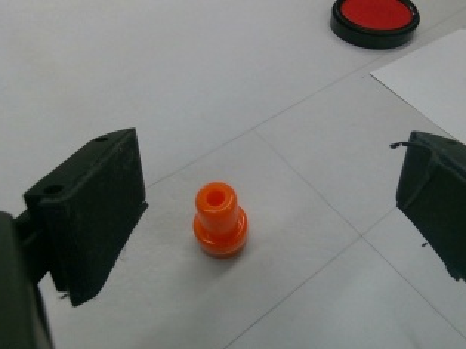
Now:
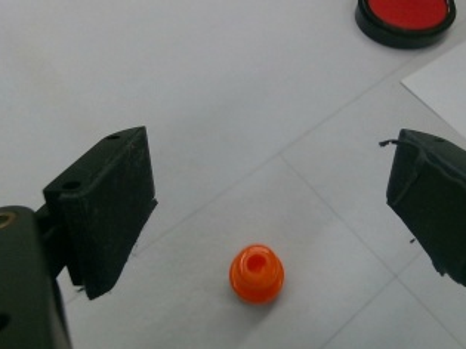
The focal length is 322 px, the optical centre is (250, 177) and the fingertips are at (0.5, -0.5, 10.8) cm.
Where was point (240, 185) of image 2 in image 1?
[214, 154]
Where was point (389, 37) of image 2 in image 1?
[360, 37]
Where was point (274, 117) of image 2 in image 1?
[250, 99]
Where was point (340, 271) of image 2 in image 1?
[307, 230]
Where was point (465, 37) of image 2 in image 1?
[429, 41]
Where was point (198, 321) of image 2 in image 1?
[160, 272]
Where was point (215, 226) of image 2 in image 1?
[186, 189]
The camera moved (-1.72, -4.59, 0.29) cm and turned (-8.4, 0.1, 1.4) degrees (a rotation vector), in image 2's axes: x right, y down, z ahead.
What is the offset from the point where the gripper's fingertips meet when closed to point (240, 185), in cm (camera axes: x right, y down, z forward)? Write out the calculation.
In image 1: (214, 154)
Lens distortion: small
Corrected for the turn = (214, 154) rotated by (8.4, -0.1, -1.4) degrees = (212, 107)
Disparity in y = 107 − 185 = -78 px
Pixels from centre = 107 − 177 = -70 px
Depth = (focal length × move down − pixels from centre × move ahead) / disparity = (322 × (-4.59) − (-70) × 0.29) / (-78) = (-1477.98 − (-20.3)) / (-78) = -1457.68 / (-78) = 18.7 cm
Right of the camera = (x − centre x) × depth / focal length = (240 − 250) × 18.7 / 322 = -0.6 cm
Down from the camera = (y − centre y) × depth / focal length = (185 − 177) × 18.7 / 322 = 0.5 cm
From the fingertips = (right, down, depth) − fingertips = (-0.6, 0.5, 18.7) − (0.5, -0.5, 10.8) = (-1.1, 1.0, 7.9) cm
Between the fingers? no
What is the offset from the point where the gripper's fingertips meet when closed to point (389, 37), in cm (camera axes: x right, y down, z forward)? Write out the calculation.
In image 1: (360, 37)
Lens distortion: small
Corrected for the turn = (360, 37) rotated by (8.4, -0.1, -1.4) degrees = (364, -26)
Disparity in y = -26 − 37 = -63 px
Pixels from centre = -26 − 177 = -203 px
Depth = (focal length × move down − pixels from centre × move ahead) / disparity = (322 × (-4.59) − (-203) × 0.29) / (-63) = (-1477.98 − (-58.87)) / (-63) = -1419.11 / (-63) = 22.5 cm
Right of the camera = (x − centre x) × depth / focal length = (389 − 250) × 22.5 / 322 = 9.7 cm
Down from the camera = (y − centre y) × depth / focal length = (37 − 177) × 22.5 / 322 = -9.8 cm
From the fingertips = (right, down, depth) − fingertips = (9.7, -9.8, 22.5) − (0.5, -0.5, 10.8) = (9.2, -9.3, 11.7) cm
Between the fingers? no
